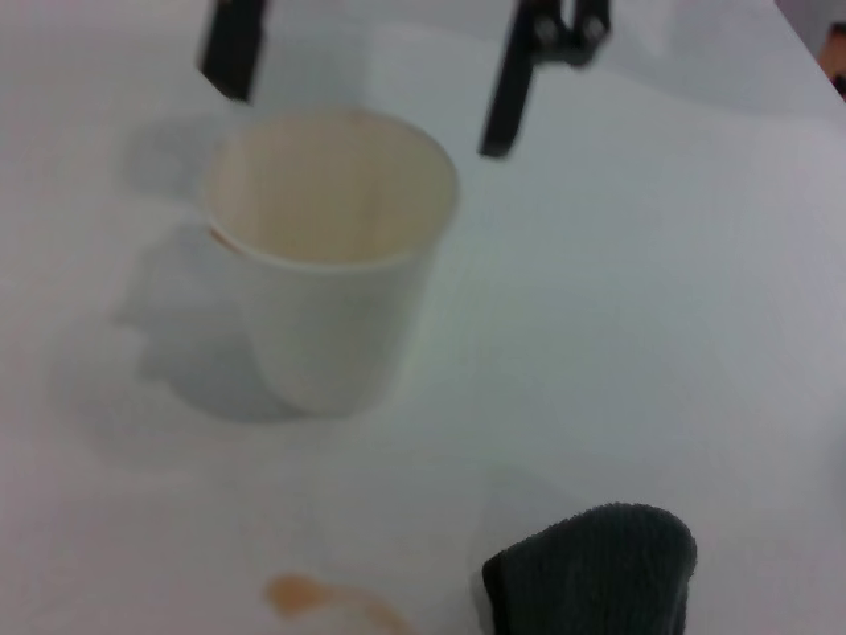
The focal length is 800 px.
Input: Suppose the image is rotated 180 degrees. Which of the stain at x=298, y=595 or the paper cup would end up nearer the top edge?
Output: the stain
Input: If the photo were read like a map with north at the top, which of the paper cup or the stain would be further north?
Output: the paper cup
